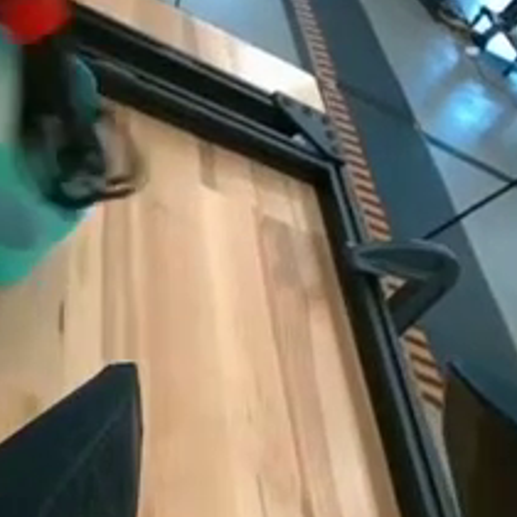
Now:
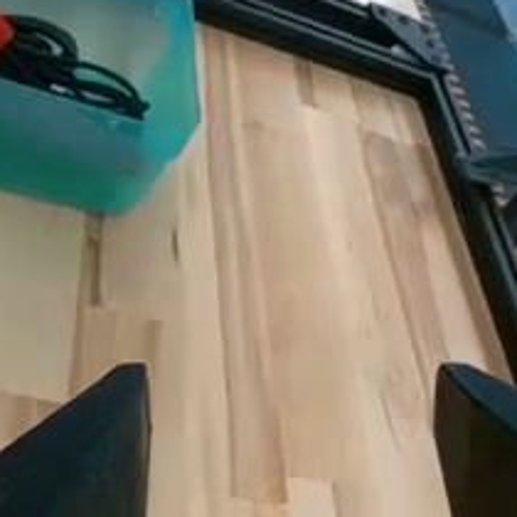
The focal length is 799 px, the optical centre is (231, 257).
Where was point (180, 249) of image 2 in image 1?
[66, 325]
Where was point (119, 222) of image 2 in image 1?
[5, 294]
